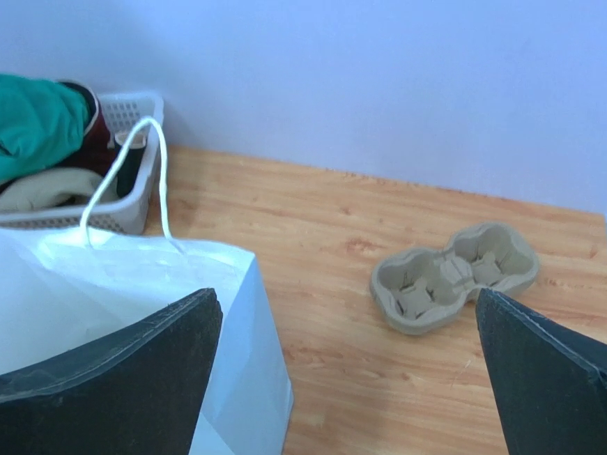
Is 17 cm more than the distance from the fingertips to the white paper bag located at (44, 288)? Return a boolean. false
